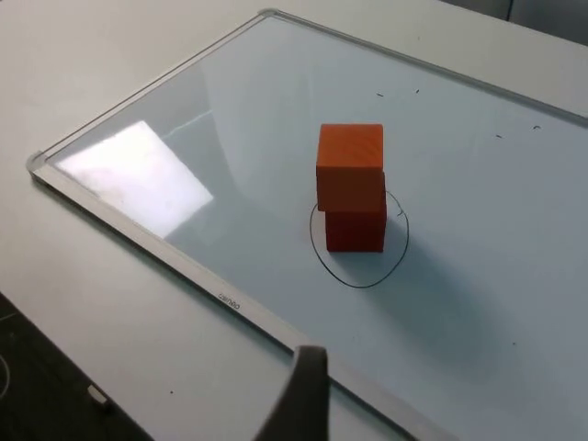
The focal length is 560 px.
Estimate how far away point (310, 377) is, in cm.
10.0
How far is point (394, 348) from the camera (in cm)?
41.9
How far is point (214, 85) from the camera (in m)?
0.664
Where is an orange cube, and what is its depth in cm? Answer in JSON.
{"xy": [350, 161], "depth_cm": 40.7}
